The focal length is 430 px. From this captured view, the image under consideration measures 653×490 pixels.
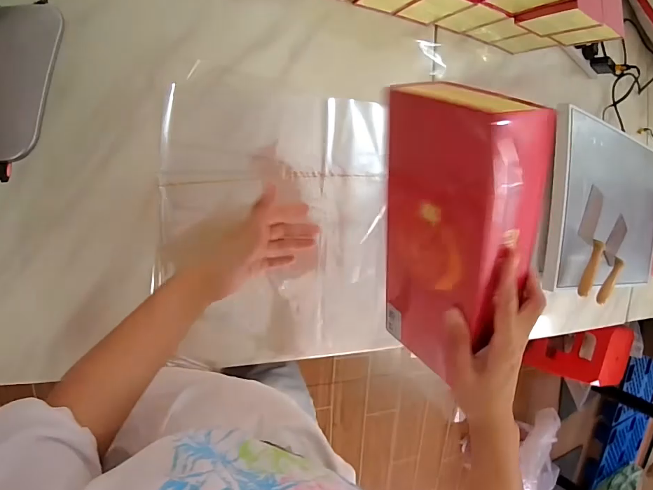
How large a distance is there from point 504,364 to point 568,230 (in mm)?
409

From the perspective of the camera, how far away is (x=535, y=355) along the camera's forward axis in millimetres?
1719

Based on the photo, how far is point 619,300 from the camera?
97.3cm

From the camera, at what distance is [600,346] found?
4.876 ft

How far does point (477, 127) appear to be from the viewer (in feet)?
0.881

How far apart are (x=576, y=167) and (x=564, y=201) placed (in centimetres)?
6.3

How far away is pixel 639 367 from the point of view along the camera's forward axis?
2207 mm

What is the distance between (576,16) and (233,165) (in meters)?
0.511

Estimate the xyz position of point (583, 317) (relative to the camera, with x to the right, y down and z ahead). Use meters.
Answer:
(0.616, 0.159, 0.894)

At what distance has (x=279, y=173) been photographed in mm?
562

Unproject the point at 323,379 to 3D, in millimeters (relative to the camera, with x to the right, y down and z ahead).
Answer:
(-15, 450, 1403)

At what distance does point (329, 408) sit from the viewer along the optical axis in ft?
4.731

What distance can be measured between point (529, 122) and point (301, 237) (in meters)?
0.297

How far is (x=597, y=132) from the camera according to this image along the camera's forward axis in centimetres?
63.4

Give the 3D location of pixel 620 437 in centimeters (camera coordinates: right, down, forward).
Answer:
(206.1, 130.2, 229.4)

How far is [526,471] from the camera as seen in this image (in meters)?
1.581

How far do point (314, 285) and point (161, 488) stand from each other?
40.2 cm
